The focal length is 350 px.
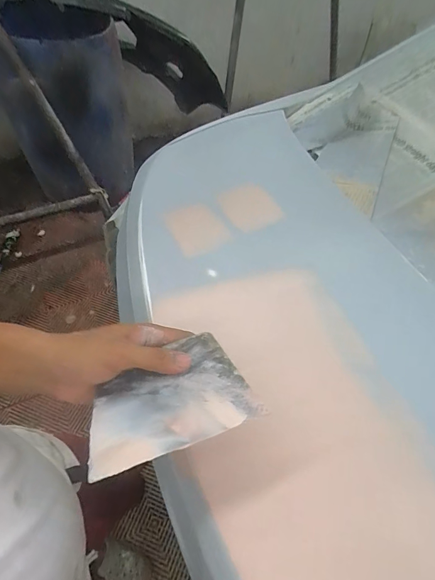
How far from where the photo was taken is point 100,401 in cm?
31.0

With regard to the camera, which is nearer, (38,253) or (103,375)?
(103,375)

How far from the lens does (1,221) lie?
1.510 metres

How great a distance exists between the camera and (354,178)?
577 millimetres

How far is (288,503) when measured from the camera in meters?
0.325

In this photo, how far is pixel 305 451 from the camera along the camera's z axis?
0.343 metres

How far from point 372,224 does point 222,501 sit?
41.6 centimetres

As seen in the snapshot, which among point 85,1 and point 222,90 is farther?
point 222,90

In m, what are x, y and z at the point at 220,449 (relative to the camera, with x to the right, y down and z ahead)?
(0.003, 0.155, 0.344)

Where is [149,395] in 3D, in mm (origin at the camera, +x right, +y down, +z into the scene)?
(-60, 94, 313)

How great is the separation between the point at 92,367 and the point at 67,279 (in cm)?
162.4

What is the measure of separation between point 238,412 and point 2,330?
23.4 cm

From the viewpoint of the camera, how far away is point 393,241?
496 mm

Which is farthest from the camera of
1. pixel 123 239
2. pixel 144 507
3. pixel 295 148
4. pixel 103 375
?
pixel 144 507

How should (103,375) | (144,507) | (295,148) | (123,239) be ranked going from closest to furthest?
(103,375)
(123,239)
(295,148)
(144,507)

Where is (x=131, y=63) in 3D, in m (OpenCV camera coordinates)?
(-0.471, -1.241, 1.938)

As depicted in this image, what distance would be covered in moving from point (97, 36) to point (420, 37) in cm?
136.7

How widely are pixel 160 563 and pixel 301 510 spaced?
3.493ft

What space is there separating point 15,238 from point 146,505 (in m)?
1.416

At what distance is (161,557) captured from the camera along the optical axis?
1.125 m

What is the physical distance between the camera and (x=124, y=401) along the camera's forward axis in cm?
31.0

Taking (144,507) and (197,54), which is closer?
(144,507)

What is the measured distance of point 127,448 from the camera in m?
0.280
